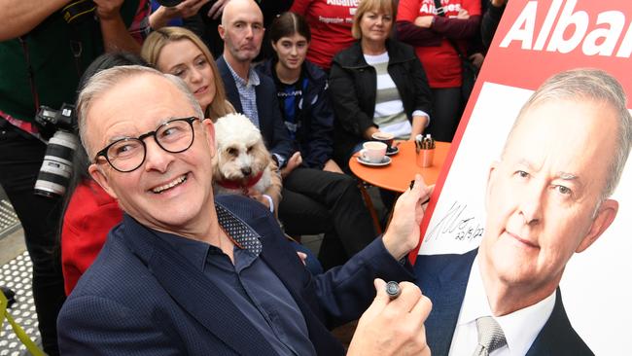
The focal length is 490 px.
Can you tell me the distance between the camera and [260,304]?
120 cm

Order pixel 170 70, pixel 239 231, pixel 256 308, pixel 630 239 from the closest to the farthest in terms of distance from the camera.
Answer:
pixel 630 239
pixel 256 308
pixel 239 231
pixel 170 70

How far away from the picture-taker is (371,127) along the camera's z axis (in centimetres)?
354

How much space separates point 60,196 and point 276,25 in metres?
2.18

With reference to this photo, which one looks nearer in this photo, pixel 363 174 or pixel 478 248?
pixel 478 248

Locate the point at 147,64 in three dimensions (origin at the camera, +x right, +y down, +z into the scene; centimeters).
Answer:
(-62, -42, 179)

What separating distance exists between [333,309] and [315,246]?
2.01 meters

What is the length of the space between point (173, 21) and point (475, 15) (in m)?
2.32

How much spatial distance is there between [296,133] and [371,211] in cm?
79

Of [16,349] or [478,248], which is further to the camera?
[16,349]

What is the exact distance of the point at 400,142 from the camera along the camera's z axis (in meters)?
3.23

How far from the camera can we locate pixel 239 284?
1.21m

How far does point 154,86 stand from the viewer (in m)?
1.16

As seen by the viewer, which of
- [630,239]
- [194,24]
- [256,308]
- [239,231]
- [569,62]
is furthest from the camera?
[194,24]

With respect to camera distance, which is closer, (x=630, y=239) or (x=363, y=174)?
(x=630, y=239)

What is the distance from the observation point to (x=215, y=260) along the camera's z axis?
1206 millimetres

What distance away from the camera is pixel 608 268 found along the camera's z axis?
0.85 meters

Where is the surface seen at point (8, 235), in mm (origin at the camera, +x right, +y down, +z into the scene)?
(-2222, 418, 3518)

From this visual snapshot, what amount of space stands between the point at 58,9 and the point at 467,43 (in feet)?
10.4

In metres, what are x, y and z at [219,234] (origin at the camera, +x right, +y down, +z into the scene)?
(-0.26, 0.15, 1.32)

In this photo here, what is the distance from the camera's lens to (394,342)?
37.5 inches

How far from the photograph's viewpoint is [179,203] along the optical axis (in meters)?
1.15

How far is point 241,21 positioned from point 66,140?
1648 millimetres
